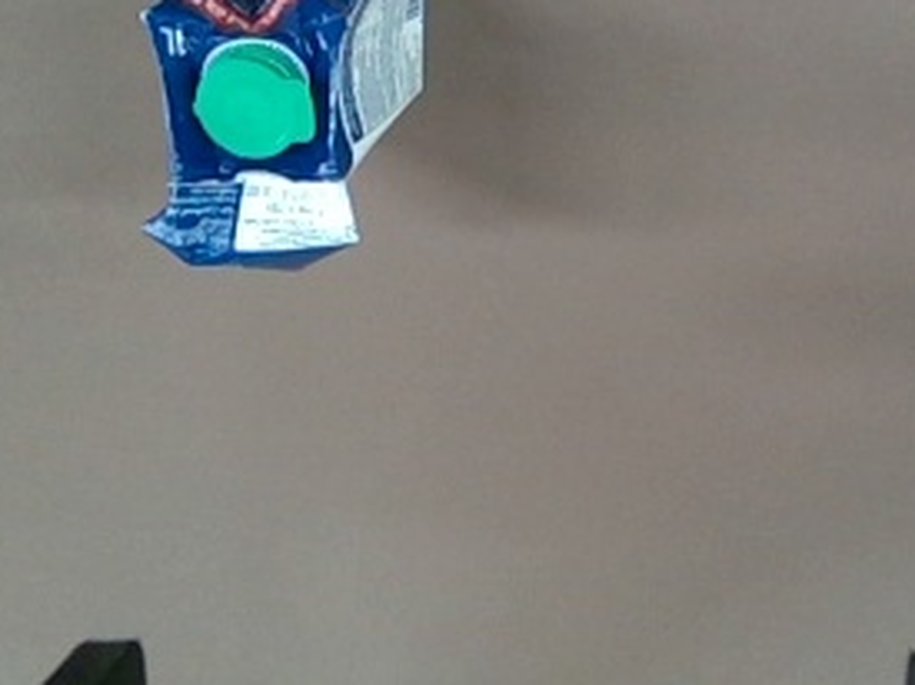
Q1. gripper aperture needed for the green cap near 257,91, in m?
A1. Around 0.034 meters.

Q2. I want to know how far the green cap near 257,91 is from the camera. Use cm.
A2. Around 37.5 centimeters.

